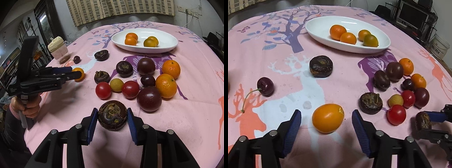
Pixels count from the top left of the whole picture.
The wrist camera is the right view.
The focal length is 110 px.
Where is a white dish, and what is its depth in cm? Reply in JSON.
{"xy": [320, 28], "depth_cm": 32.3}
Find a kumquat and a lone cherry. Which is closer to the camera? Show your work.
Kumquat: pixel (328, 117), depth: about 11.6 cm
Lone cherry: pixel (265, 86), depth: about 14.9 cm
Compare the depths: 11.6 < 14.9
Closer to the camera: kumquat
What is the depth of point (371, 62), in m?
0.23
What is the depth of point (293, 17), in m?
0.41
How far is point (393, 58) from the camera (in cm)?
25.6
